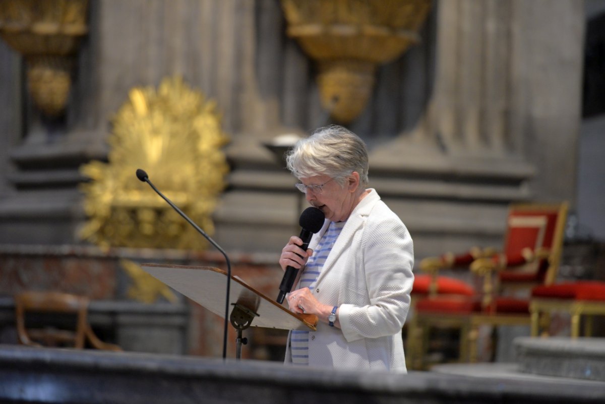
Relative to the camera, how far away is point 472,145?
15.6m

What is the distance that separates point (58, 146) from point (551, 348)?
607 centimetres

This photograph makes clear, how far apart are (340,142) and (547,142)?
10837 millimetres

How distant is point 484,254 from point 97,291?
276 cm

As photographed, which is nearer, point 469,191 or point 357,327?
point 357,327

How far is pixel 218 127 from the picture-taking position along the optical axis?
14578 millimetres

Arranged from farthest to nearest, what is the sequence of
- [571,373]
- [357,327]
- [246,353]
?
[246,353] → [571,373] → [357,327]

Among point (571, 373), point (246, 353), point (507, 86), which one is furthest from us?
point (507, 86)

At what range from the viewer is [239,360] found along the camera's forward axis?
4500 mm

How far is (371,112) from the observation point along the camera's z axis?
50.9 ft

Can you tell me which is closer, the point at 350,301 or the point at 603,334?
the point at 350,301

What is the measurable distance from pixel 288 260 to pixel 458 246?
31.9 ft

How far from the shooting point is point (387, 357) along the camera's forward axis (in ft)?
17.9

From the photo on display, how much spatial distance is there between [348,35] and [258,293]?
30.6 feet

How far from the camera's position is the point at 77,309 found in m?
12.4

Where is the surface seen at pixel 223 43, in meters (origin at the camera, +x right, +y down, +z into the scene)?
(-0.60, -1.20, 14.77)

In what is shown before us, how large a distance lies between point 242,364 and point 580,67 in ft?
40.5

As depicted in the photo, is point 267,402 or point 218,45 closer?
point 267,402

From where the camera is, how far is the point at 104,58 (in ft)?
48.5

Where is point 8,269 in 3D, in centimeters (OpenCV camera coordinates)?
(-214, 49, 1431)

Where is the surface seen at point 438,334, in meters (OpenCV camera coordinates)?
(1.02, 0.99, 14.70)

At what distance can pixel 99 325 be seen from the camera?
521 inches

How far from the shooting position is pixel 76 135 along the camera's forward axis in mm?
14961
